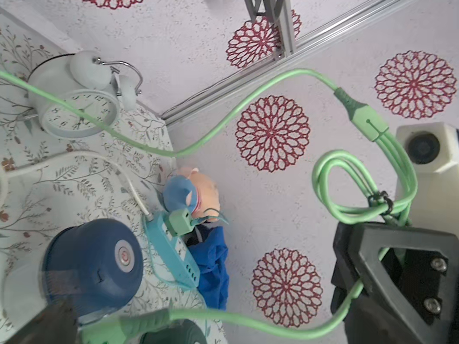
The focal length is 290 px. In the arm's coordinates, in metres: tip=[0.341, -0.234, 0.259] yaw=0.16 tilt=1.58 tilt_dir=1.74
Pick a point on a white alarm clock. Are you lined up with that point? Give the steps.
White alarm clock: at (79, 102)
Going straight down, the gripper lands: left of the picture
Gap right in the picture ≈ -0.059 m, after correcting for the viewing angle (in raw pixels, the point is right of the landing spot)
Gap up in the picture ≈ 0.282 m
Picture right, in the arm's axes = (cos(yaw), sin(yaw)) = (cos(0.16), sin(0.16)) = (0.987, 0.159)
Picture up, in the arm's axes = (-sin(yaw), cos(yaw)) = (-0.159, 0.987)
Move = gap right × picture right + gap up × picture up = -0.059 × (0.987, 0.159) + 0.282 × (-0.159, 0.987) = (-0.103, 0.269) m
New position = tip + move = (0.341, -0.234) + (-0.103, 0.269) = (0.238, 0.035) m
Distance to move = √((-0.103)² + 0.269²) = 0.288 m
Lined up (within 0.02 m)? 0.288 ≥ 0.02, so no
